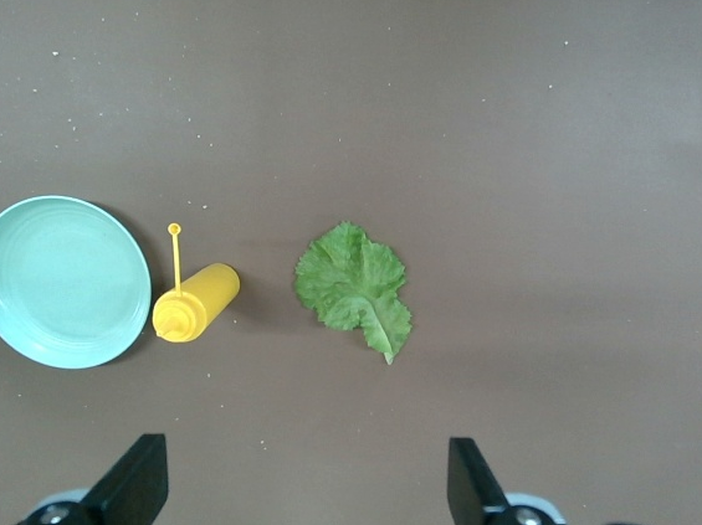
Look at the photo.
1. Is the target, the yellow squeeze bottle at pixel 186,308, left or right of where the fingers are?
left
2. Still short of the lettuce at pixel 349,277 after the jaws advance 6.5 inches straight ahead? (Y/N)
Y.
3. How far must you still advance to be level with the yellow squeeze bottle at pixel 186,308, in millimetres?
250
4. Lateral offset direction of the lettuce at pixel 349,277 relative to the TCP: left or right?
right
